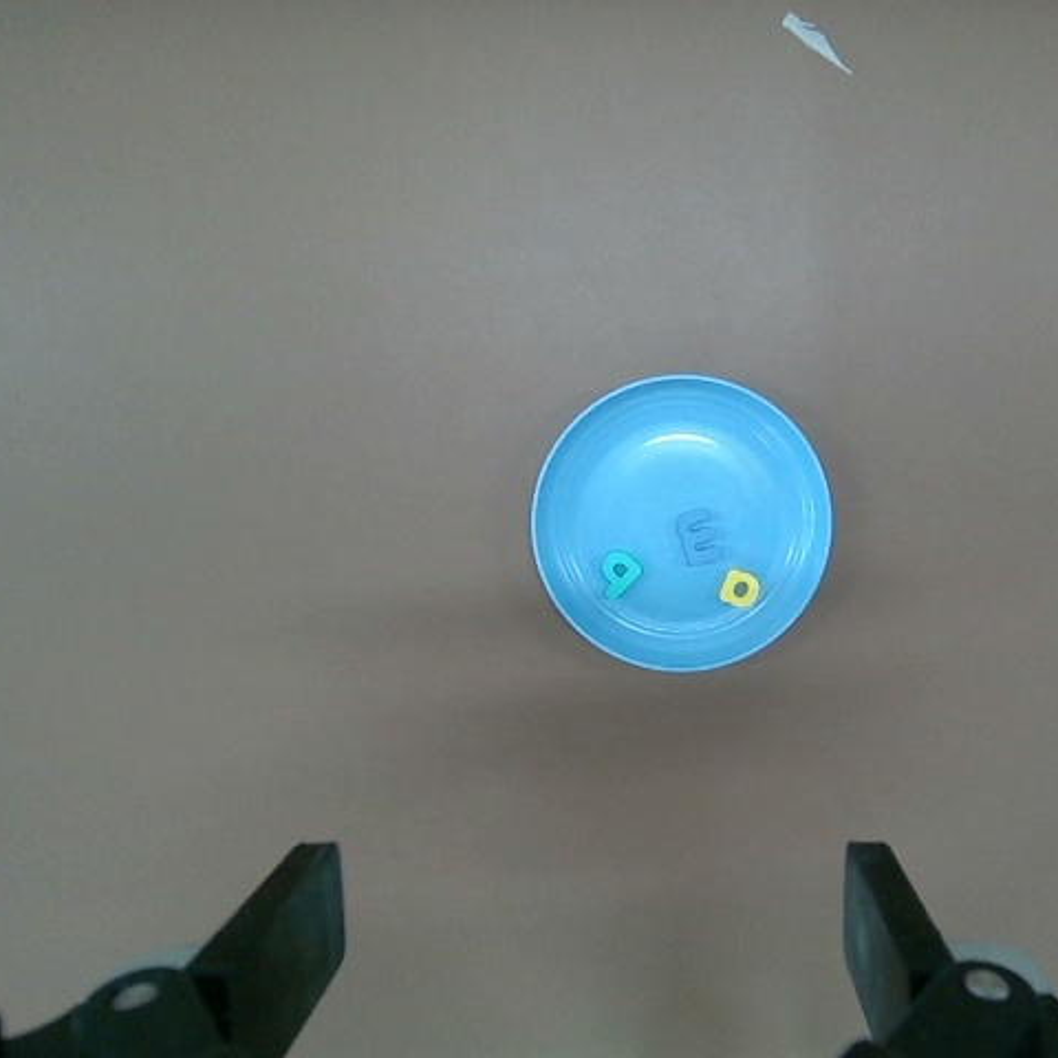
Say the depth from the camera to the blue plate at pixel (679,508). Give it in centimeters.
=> Approximately 57.8 cm.
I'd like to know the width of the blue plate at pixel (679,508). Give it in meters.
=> About 0.196 m, judging by the image.
